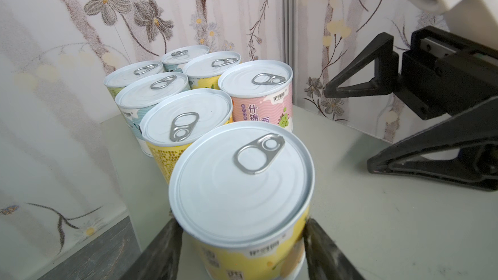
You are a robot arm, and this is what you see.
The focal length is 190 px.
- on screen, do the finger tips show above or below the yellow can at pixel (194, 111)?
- below
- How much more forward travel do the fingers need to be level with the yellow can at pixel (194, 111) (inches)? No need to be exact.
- 3in
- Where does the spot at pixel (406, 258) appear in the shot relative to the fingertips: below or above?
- below
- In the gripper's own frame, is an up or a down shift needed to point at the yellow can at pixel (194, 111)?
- up
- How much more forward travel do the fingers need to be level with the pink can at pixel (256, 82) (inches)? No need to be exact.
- 5in
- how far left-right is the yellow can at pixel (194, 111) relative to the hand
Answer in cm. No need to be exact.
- left 4cm
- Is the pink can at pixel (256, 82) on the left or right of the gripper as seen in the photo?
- right
